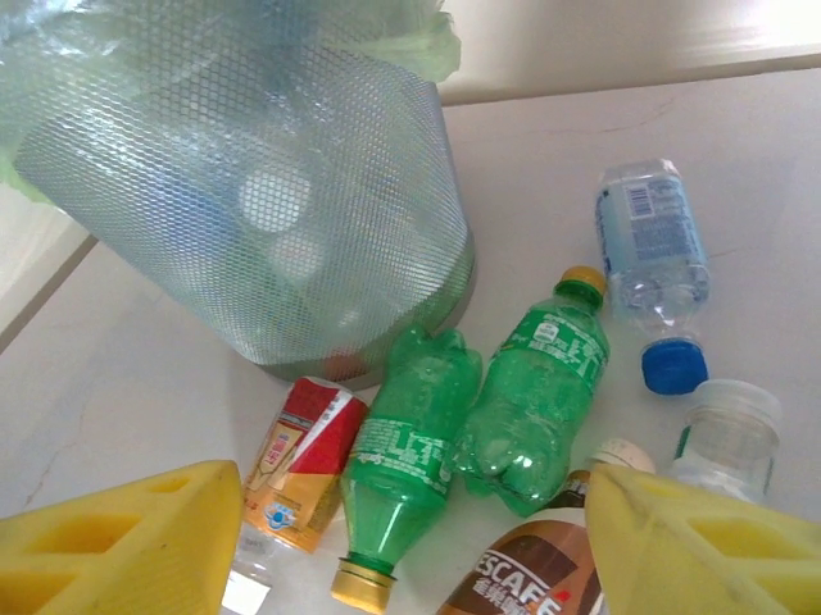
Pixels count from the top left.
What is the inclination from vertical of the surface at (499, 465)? 43°
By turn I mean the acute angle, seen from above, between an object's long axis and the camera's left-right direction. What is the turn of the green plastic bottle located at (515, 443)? 62°
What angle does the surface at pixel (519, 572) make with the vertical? 73°
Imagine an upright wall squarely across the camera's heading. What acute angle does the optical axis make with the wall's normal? 47°
